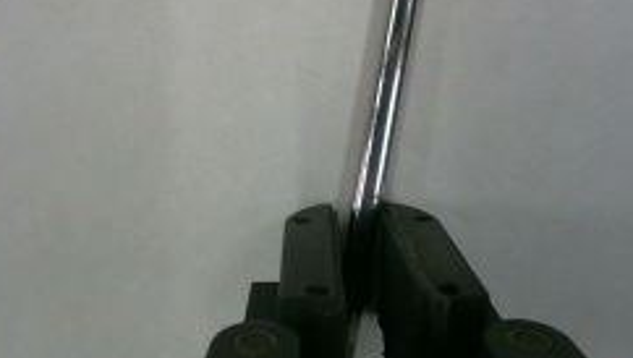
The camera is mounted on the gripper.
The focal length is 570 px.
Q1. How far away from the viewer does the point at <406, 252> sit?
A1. About 0.081 m.

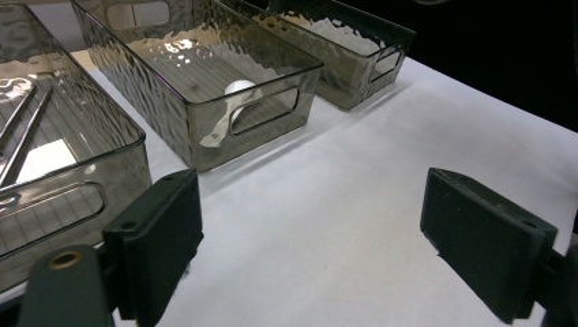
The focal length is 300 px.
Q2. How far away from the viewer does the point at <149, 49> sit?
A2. About 0.409 m.

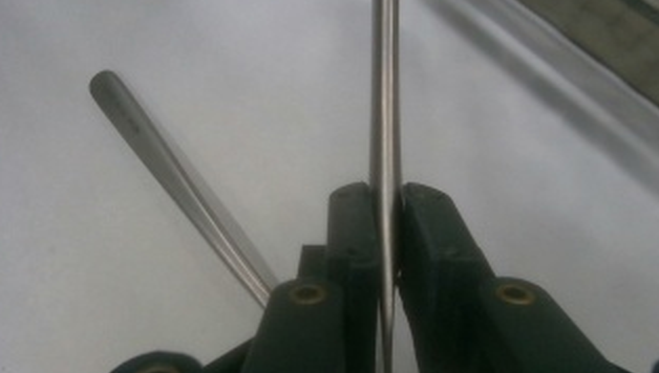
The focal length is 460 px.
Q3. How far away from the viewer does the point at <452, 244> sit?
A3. About 0.074 m.

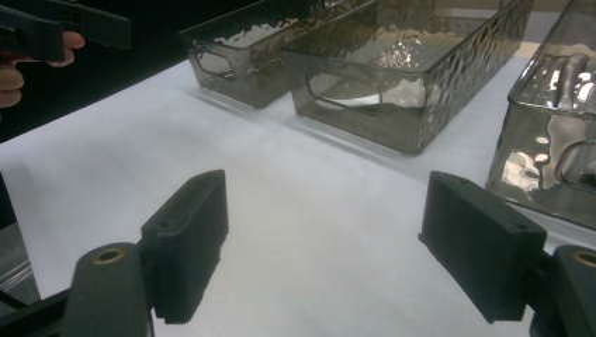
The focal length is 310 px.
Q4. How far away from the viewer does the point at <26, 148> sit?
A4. About 0.404 m.

